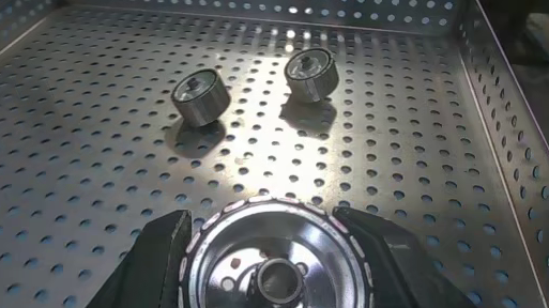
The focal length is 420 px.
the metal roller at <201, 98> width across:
33mm
